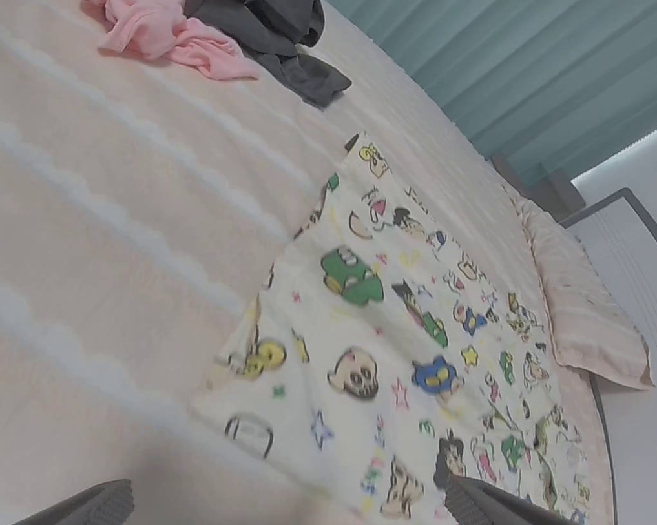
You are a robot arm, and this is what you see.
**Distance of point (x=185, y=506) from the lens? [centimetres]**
11.0 cm

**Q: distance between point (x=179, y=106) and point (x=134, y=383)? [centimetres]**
22.4 cm

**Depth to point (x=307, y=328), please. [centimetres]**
20.7 cm

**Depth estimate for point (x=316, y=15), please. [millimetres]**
437 mm

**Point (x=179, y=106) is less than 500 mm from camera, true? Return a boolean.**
True

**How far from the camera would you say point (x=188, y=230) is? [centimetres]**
19.4 cm

